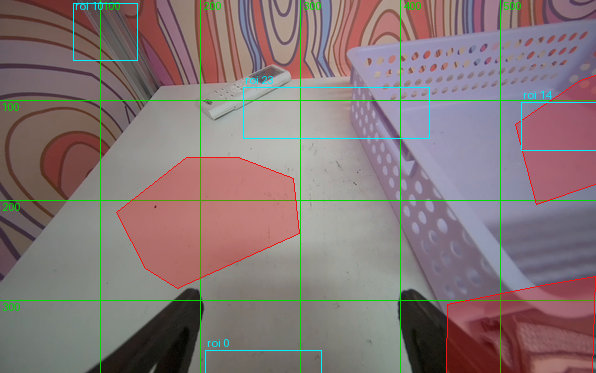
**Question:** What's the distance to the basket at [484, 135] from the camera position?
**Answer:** 25.7 cm

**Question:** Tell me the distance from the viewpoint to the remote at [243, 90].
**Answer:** 33.3 cm

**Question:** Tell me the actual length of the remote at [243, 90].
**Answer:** 15.6 cm

